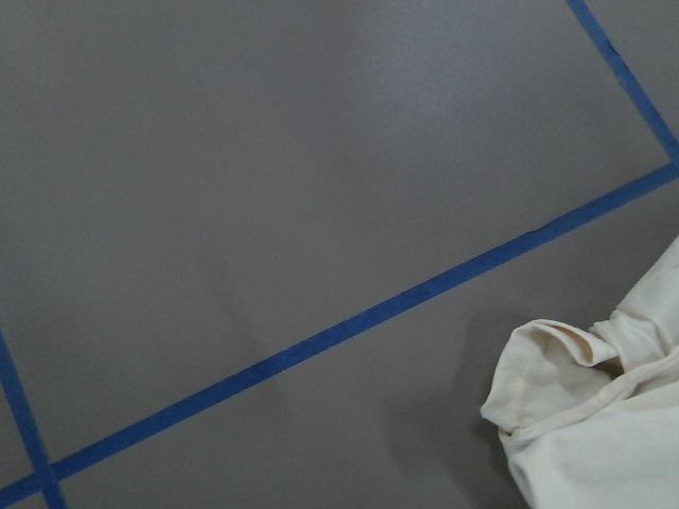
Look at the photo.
- camera to the surface at (x=530, y=217) distance pls
(Unit: cm) Round it. Format: JSON
- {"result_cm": 28}
- The surface at (x=481, y=295) and the surface at (x=254, y=16): distance in cm? Round it. Format: JSON
- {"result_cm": 22}
- What distance separates the surface at (x=507, y=154) from the camera in cm? Round it. Format: JSON
- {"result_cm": 29}
